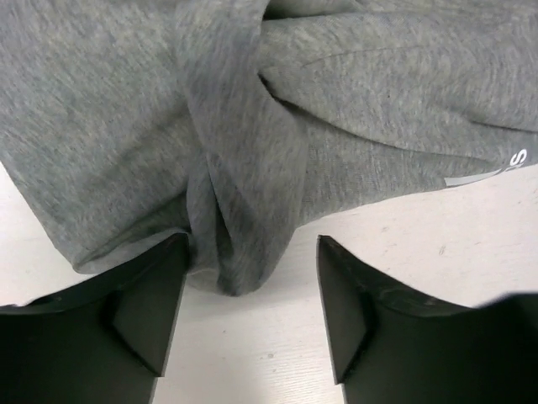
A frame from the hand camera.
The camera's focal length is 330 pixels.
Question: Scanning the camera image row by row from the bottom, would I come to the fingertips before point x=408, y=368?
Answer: No.

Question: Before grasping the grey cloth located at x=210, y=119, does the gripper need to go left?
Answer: Yes

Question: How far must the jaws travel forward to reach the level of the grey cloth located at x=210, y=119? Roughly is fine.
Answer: Looks like 1 inch.

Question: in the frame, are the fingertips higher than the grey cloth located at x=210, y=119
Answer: No.

